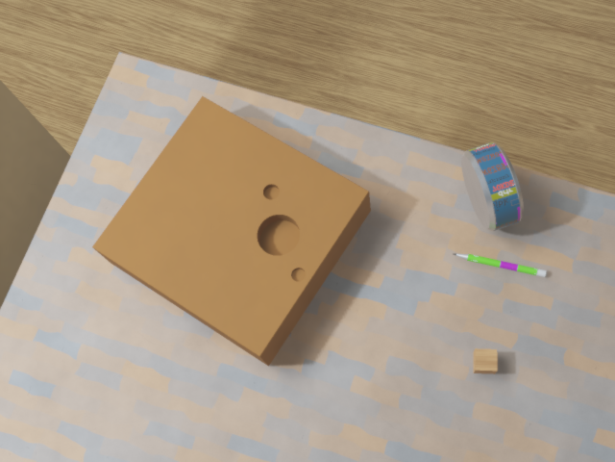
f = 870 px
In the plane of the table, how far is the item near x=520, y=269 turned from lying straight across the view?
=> 15 deg
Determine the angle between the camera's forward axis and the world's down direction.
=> 19 deg
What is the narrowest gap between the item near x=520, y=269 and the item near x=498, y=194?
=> 3 cm
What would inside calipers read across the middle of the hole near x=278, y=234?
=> 4 cm
